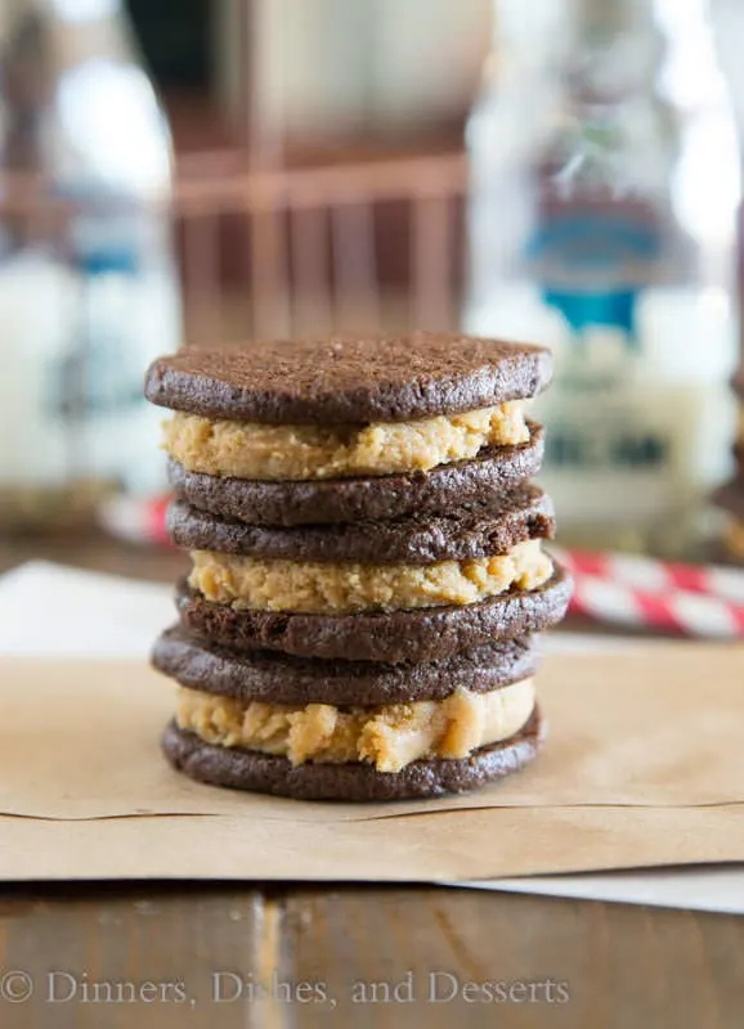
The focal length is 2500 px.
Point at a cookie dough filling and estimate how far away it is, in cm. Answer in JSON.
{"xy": [339, 444], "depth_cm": 38.1}
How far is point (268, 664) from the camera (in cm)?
39.3
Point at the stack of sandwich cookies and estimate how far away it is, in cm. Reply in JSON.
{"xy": [355, 565], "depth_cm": 38.5}
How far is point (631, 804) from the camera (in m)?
0.386
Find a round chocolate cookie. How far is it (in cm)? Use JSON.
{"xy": [346, 378], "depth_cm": 38.0}
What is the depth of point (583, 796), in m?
0.391
